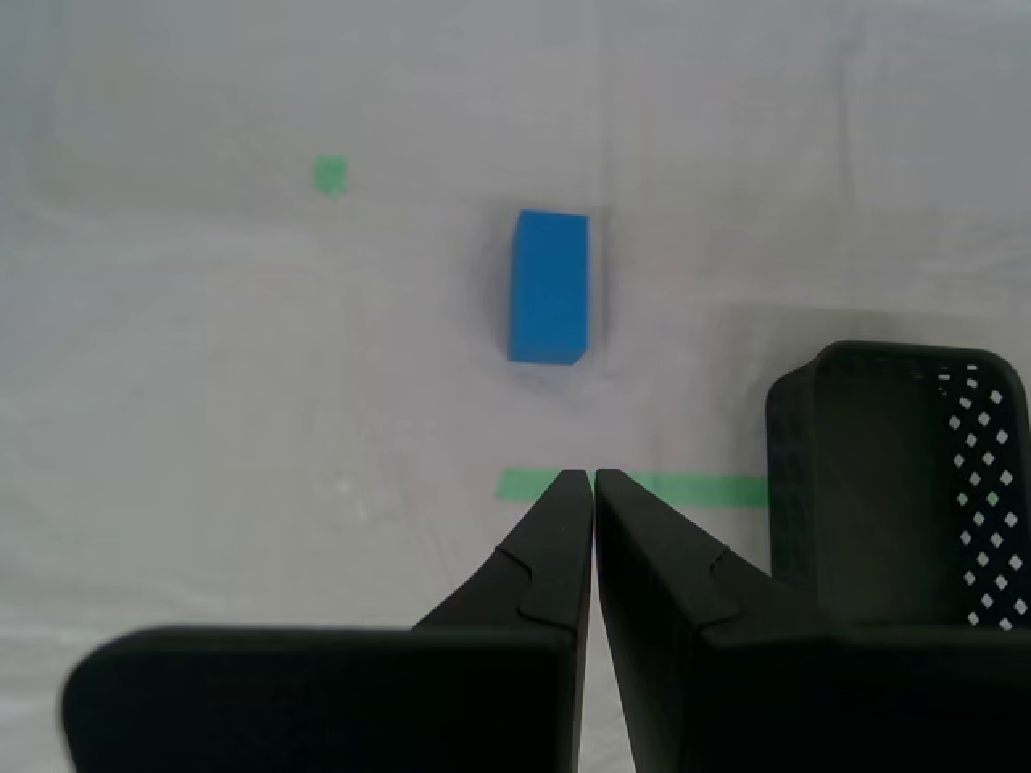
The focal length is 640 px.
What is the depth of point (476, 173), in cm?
38.9
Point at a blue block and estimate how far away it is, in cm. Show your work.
Pixel: (550, 321)
Edge pixels: (548, 363), (552, 213)
Apparent size = √((552 − 548)² + (363 − 213)²) = 150 px
Actual size ≈ 8.4 cm
Depth = focal length × actual size ÷ apparent size = 640 × 8.4 ÷ 150 = 35.8 cm
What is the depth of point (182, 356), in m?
0.348
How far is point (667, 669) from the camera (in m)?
0.066
